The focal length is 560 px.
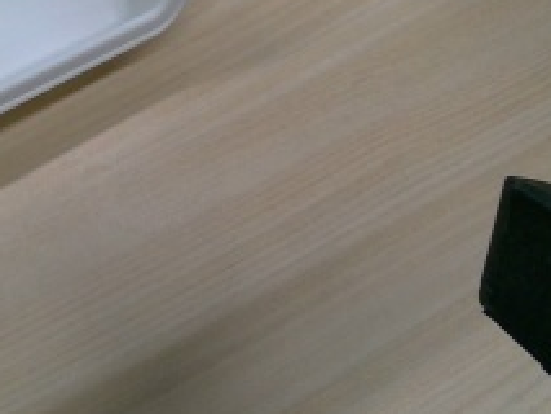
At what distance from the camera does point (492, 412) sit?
16.3cm

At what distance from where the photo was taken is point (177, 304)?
0.507ft

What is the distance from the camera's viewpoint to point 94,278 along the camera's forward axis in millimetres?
152

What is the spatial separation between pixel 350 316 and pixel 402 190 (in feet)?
0.143

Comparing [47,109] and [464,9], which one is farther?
[464,9]

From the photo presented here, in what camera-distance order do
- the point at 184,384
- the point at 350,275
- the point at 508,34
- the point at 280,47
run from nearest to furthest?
the point at 184,384 → the point at 350,275 → the point at 280,47 → the point at 508,34

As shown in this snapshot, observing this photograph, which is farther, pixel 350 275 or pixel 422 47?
pixel 422 47

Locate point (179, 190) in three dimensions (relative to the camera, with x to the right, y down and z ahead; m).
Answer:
(-0.029, -0.005, 0.166)

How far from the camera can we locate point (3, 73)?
0.547ft

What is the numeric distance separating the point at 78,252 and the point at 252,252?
0.163 feet

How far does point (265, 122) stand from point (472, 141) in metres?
0.067

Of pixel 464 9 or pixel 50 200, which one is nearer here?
pixel 50 200

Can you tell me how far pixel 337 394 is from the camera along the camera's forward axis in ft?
0.512

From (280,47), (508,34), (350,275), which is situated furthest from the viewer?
(508,34)

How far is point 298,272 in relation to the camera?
0.542ft

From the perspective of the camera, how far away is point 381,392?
6.25 inches

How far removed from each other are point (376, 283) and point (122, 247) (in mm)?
73

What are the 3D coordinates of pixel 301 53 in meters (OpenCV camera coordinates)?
(0.008, -0.052, 0.192)

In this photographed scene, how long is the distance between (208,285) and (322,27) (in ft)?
0.325

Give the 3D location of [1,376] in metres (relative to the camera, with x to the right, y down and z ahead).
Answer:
(-0.072, 0.045, 0.138)

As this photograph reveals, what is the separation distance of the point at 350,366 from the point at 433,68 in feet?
0.341

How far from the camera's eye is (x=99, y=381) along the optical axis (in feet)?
0.469

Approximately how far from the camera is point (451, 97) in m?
0.197
